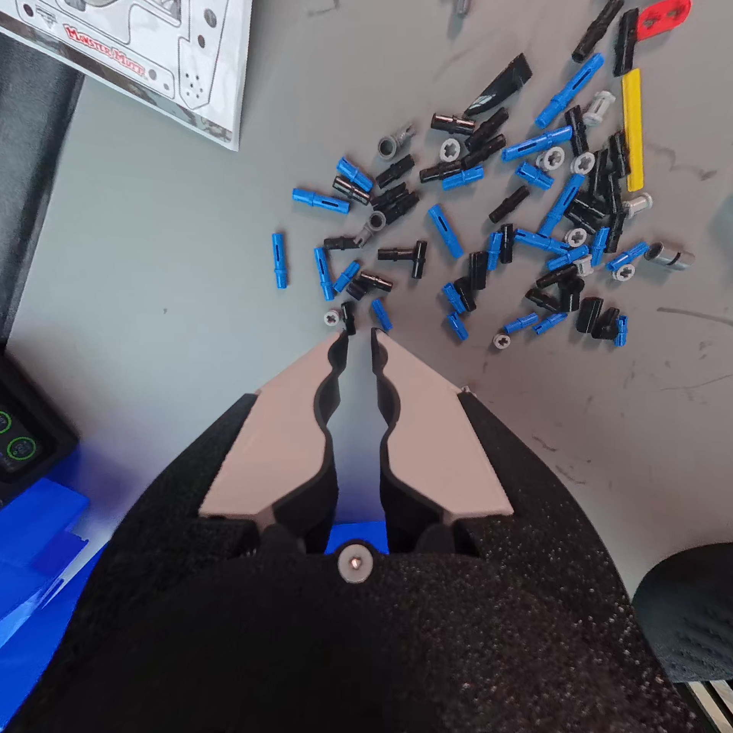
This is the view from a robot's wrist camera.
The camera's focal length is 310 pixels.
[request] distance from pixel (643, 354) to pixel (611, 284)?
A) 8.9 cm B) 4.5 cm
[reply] B
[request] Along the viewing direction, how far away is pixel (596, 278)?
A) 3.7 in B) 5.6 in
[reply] B
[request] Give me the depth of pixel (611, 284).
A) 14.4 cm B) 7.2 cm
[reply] A
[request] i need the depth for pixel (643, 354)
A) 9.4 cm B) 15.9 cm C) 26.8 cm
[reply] B
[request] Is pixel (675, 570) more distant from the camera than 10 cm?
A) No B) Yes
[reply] B
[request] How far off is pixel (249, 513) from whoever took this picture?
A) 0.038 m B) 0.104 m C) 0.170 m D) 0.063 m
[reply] D
